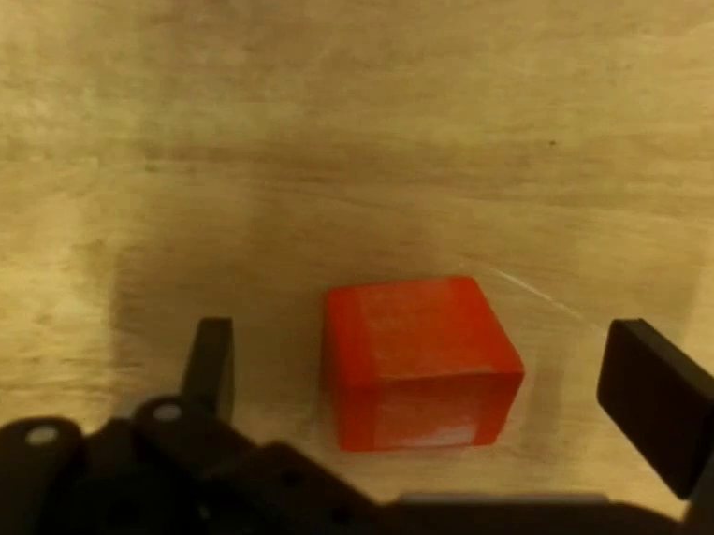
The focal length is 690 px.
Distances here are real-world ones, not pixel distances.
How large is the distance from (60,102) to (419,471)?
137 millimetres

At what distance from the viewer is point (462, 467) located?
0.197 m

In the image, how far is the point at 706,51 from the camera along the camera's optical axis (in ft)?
0.600

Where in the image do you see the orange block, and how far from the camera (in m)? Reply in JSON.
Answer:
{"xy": [421, 364], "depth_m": 0.151}

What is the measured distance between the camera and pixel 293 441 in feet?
0.620

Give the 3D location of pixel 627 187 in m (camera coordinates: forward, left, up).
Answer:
(0.187, -0.070, 0.021)

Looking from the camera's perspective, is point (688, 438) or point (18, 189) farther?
point (18, 189)

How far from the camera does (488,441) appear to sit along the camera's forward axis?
166mm

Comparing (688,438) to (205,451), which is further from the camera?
(688,438)

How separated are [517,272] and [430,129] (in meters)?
0.045

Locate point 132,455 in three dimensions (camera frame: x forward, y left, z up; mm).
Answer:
(107, 36, -30)

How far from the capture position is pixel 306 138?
0.173 m

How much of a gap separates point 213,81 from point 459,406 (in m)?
0.097

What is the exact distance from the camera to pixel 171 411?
11.0 centimetres

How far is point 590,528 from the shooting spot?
9.4 cm

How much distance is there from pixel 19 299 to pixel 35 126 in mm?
44

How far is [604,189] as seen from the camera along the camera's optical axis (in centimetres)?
18.6

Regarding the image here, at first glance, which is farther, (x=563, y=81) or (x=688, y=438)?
(x=563, y=81)
